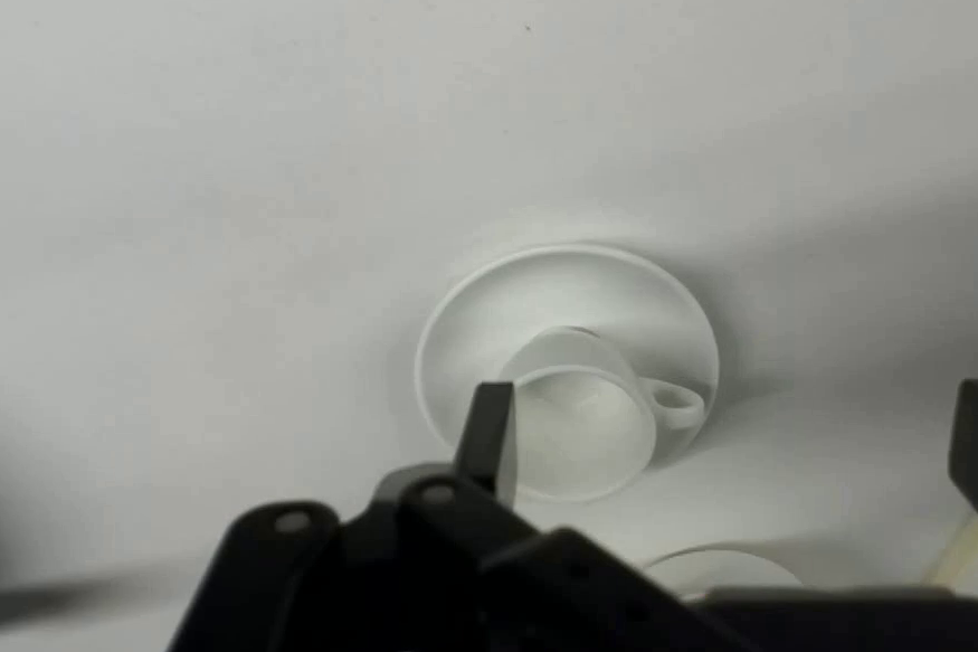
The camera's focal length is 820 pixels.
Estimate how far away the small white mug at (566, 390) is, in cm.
31.5
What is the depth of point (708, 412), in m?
0.343
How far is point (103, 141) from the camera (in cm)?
28.6
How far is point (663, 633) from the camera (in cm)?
8.1
